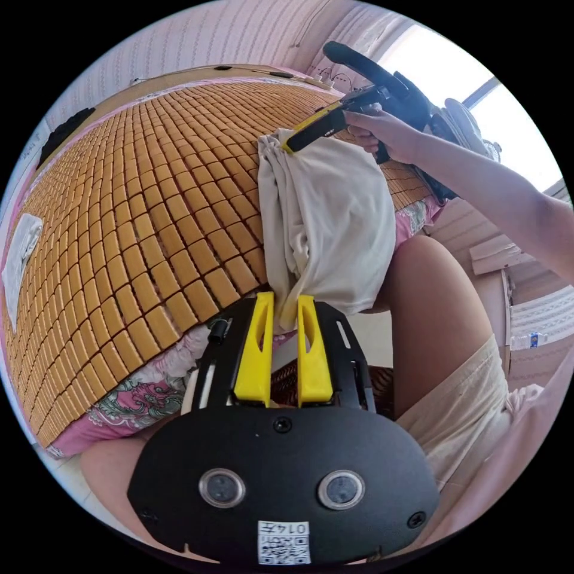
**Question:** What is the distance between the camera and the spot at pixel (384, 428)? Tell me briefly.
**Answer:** The distance from the camera to the spot at pixel (384, 428) is 4.2 cm.

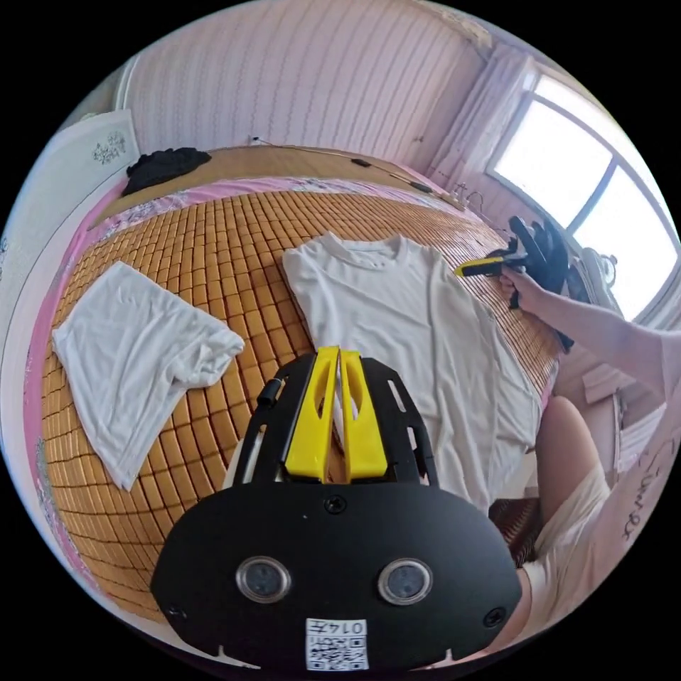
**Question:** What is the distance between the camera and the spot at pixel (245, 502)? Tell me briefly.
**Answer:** The distance from the camera to the spot at pixel (245, 502) is 4.2 cm.

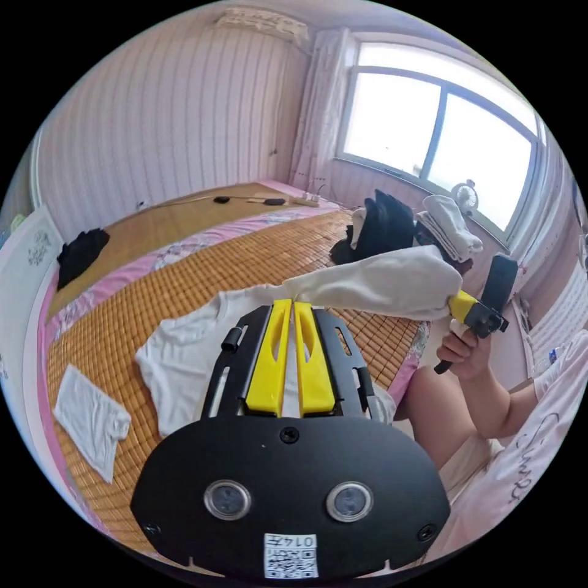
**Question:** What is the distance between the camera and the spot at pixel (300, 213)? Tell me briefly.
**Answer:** The distance from the camera to the spot at pixel (300, 213) is 118.0 cm.

